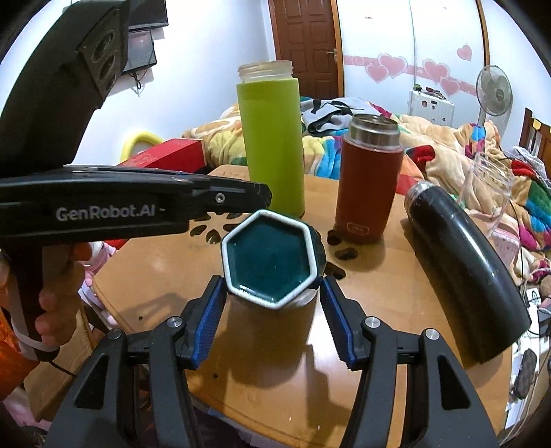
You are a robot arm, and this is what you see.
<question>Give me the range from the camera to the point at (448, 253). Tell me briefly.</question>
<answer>The point at (448, 253) sits about 15.0 cm away.</answer>
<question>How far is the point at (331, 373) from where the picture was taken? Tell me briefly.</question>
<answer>12.8 cm, roughly.</answer>
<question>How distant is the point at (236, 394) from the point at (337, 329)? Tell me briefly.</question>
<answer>Around 10.4 cm, point to point.</answer>
